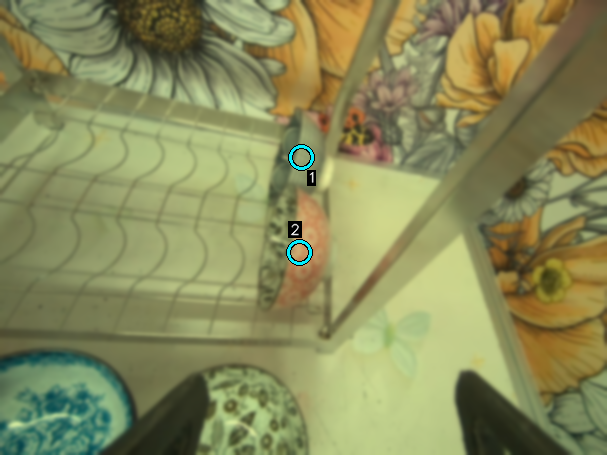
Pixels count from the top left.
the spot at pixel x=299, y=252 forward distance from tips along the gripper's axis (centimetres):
11.3
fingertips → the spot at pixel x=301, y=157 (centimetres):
22.1
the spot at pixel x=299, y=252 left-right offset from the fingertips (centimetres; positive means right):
-2.4
